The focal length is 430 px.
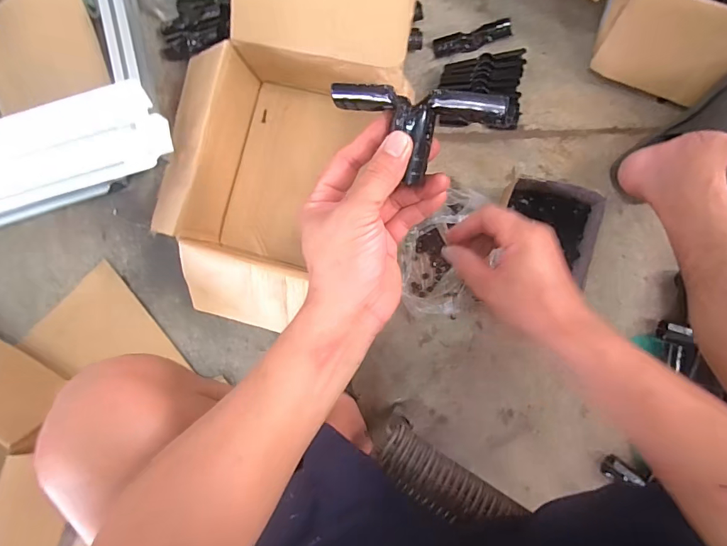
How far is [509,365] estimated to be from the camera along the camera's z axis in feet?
2.304

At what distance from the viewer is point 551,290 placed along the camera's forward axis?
35.4cm

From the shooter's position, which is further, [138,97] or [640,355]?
[138,97]

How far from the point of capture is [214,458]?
264 mm

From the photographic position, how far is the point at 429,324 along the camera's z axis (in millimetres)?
714

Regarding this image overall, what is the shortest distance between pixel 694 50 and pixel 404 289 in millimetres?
534

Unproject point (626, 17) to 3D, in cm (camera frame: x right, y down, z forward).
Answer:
(38.0, -36.9, 61.5)

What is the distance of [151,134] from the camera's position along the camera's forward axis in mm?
596

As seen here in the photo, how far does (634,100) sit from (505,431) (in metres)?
0.586

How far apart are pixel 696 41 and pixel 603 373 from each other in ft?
1.783

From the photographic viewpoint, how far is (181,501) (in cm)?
25.8

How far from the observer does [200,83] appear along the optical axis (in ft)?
2.223

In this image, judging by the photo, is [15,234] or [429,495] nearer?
[429,495]

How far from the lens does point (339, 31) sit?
2.036ft

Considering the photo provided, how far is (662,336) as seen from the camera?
0.658 meters

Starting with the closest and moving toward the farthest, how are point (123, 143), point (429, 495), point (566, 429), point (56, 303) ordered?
point (429, 495) < point (123, 143) < point (566, 429) < point (56, 303)

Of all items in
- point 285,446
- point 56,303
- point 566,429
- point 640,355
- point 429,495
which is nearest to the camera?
point 285,446

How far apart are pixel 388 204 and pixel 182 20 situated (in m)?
0.712

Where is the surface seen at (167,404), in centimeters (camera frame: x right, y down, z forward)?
(-15.0, 10.1, 32.7)

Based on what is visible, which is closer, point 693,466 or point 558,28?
point 693,466

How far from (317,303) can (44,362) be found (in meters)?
0.777

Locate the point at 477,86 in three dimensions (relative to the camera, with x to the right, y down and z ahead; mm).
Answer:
(185, -304, 694)

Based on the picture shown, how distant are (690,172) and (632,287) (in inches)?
7.67
